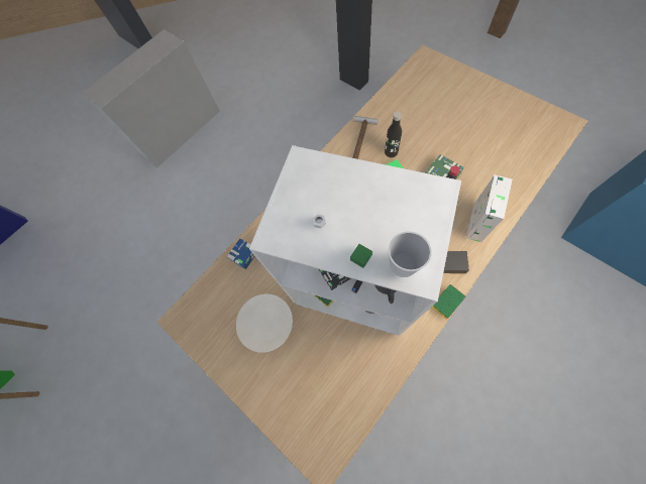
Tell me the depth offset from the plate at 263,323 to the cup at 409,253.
-0.58 m
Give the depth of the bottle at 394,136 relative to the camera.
1.35 m
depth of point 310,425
1.11 m
